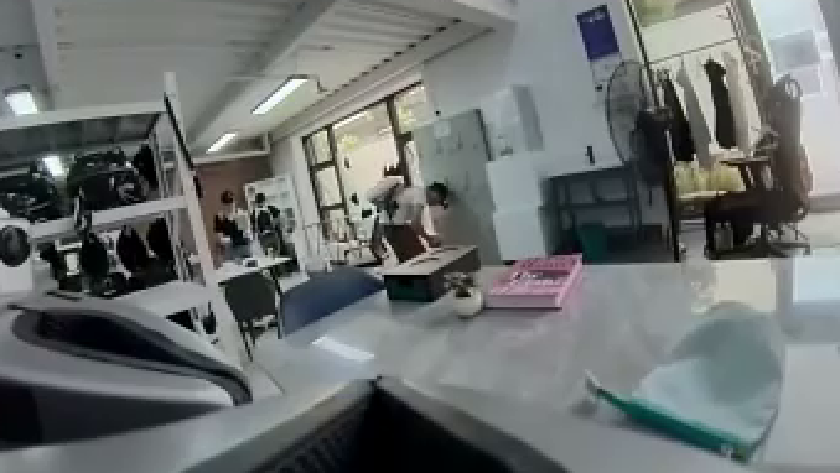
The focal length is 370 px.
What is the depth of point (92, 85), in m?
3.00
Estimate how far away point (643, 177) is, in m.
2.69
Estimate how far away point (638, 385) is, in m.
0.36
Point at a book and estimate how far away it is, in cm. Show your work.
Position in the image: (538, 281)
Edges: (491, 283), (576, 283)
Span in pixels = 576 - 491 = 85 px
Actual span ≈ 17.1 cm
Distance from the camera = focal length · actual span / span in pixels = 370 · 17.1 / 85 = 74.4 cm
